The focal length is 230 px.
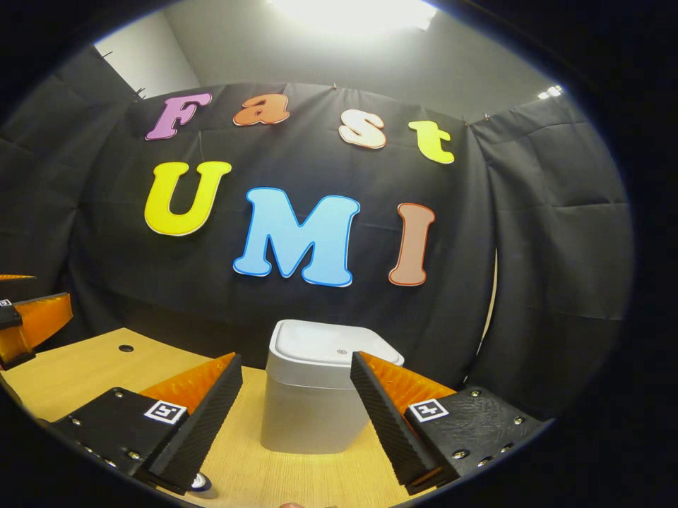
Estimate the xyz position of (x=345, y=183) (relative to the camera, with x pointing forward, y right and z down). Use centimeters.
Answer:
(67.6, 2.8, -25.1)

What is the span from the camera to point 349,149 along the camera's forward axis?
27.47 inches

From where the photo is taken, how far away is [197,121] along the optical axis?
592 millimetres

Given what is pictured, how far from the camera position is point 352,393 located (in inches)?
8.89

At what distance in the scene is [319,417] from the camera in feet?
0.73

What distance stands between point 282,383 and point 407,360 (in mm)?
664

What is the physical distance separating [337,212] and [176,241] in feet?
1.67

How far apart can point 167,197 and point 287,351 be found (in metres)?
0.66

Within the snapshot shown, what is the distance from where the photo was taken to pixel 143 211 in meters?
0.52

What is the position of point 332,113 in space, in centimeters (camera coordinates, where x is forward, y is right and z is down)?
(70.9, 0.8, -61.8)

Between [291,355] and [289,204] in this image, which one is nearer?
[291,355]

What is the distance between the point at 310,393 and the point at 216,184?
664 millimetres

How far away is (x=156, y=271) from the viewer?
0.54 meters

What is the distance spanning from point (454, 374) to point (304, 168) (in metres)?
1.00

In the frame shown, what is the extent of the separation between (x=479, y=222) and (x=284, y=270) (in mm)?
743

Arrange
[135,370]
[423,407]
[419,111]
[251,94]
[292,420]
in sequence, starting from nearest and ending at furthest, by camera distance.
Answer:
[423,407]
[292,420]
[135,370]
[251,94]
[419,111]

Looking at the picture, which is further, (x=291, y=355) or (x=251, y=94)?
(x=251, y=94)

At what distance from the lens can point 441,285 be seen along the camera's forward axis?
75.0 cm

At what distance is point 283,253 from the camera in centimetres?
61.0

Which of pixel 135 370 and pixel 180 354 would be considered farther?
pixel 180 354

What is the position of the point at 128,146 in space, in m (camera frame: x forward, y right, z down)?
(0.495, -0.814, -0.531)

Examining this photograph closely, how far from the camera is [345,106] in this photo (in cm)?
72.6

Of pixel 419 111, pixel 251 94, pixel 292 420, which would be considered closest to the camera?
pixel 292 420
